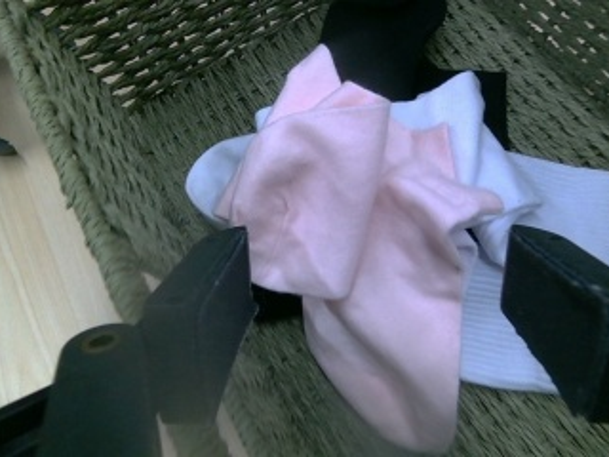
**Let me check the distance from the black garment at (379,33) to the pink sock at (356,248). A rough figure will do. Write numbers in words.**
Fifteen centimetres.

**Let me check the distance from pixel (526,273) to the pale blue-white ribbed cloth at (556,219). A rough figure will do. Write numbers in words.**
Fourteen centimetres.

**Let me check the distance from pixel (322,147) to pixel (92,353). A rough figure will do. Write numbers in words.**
Twelve centimetres.

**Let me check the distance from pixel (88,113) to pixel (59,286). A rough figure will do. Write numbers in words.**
Twelve centimetres.

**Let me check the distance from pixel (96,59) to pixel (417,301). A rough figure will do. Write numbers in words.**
Twenty-one centimetres.

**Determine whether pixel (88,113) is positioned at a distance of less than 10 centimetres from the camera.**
No.

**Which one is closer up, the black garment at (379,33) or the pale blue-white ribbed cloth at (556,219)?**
The pale blue-white ribbed cloth.

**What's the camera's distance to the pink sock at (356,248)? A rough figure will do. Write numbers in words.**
Seventeen centimetres.

